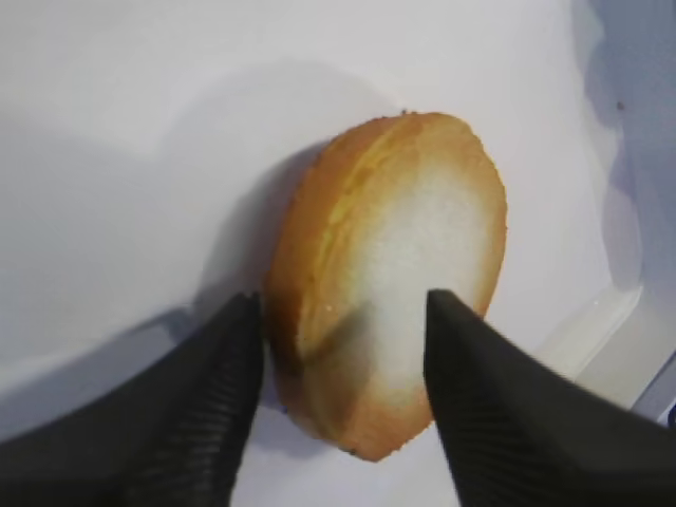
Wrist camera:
**Depth estimate for the bun near 391,265, please. (Unit: meters) Number only.**
0.125

**Can you tell how far the spot at pixel 296,150 is from the camera? (Unit: meters) Number only.**
0.136

**Looking at this photo, is the spot at pixel 193,464 or the spot at pixel 202,158 farther from where the picture was taken?**
spot at pixel 202,158

**The spot at pixel 357,334 vs the spot at pixel 430,77: is the first one nearer the camera? Write 1 for yes and 0 for no.**
1

**So how far is the bun near 391,265 from the spot at pixel 202,158? (Unit: meters) Number only.**
0.052

**does the spot at pixel 194,327 exceed 0.2 meters in distance from the camera
Write 1 for yes and 0 for no.**
0

**In this picture, how far from the camera is the spot at pixel 367,317? (Unit: meters) Number only.**
0.123

